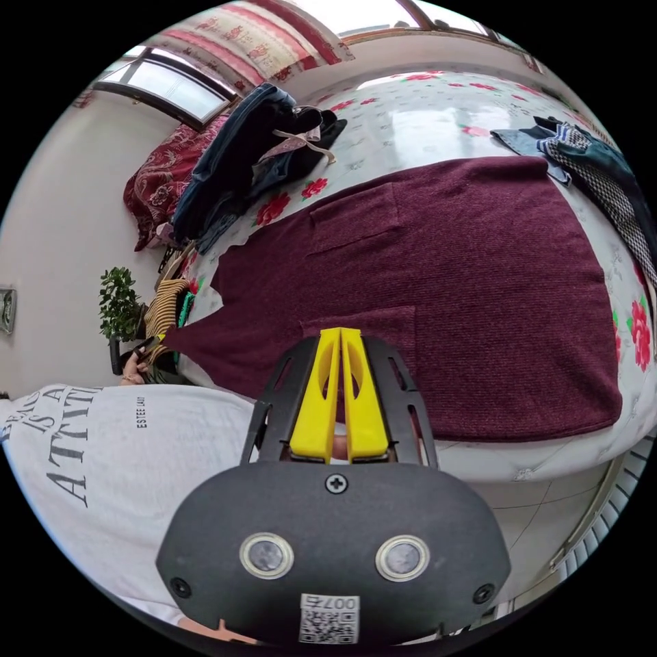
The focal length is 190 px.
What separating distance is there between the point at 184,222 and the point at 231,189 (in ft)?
1.08

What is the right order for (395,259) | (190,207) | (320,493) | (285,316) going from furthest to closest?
(190,207)
(285,316)
(395,259)
(320,493)

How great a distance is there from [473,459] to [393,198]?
0.44 m

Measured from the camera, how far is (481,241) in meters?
0.21

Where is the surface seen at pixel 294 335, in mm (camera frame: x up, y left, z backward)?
(-1, 67, -359)

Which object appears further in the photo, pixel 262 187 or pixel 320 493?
pixel 262 187

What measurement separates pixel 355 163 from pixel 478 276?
0.45m

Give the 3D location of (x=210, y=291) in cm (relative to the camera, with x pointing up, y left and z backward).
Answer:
(16.2, 44.9, -62.6)

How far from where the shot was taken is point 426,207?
0.27 meters

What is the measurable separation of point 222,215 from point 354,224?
2.159 feet

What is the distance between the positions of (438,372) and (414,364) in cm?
3.4

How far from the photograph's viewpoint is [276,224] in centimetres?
46.7

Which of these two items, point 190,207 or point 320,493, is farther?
point 190,207

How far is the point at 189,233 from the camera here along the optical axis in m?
0.66

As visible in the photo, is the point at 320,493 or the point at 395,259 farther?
the point at 395,259

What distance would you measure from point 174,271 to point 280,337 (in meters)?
1.10

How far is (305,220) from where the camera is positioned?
0.40m

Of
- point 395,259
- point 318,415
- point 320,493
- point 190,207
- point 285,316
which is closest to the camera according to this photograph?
point 320,493

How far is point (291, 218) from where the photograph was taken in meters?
0.44

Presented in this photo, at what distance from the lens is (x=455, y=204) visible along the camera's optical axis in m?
0.24

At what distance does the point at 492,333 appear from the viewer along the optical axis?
0.19 m

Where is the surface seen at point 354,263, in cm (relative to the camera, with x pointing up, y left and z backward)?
(12.6, -4.2, -32.2)

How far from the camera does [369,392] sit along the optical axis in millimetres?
78
